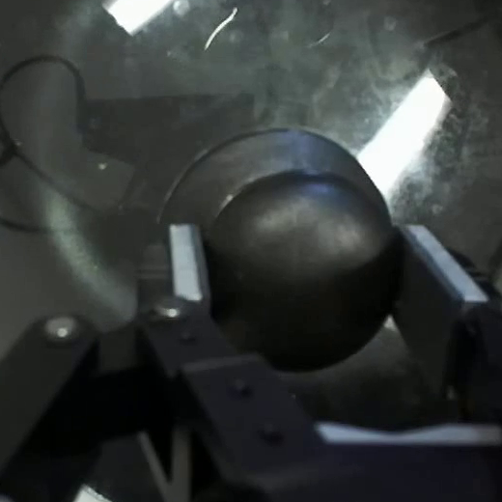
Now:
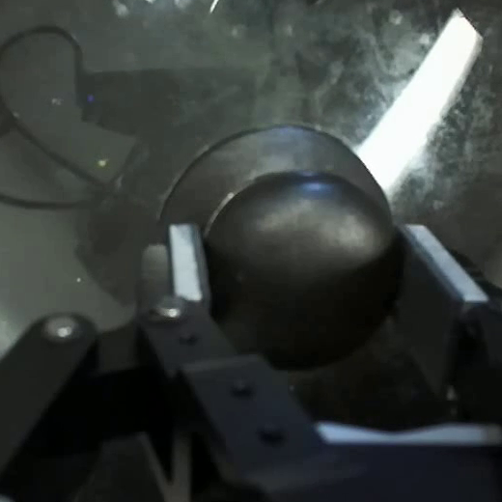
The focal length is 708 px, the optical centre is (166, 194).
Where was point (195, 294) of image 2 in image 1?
moved
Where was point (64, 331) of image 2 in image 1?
on the gripper
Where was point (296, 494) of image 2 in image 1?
on the gripper
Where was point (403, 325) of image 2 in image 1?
on the gripper
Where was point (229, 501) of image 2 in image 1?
on the gripper
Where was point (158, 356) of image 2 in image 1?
on the gripper
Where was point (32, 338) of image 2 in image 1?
on the gripper
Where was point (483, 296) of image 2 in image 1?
on the gripper
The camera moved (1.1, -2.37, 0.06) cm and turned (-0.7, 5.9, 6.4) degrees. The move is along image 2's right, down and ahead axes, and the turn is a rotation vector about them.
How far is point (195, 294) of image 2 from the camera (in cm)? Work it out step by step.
In image 1: it moved, so can't triangulate
Depth by eye ~ 13.2 cm
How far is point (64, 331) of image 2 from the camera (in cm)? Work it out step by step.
In image 1: it moves with the camera, so can't triangulate
Depth by eye ~ 11.5 cm
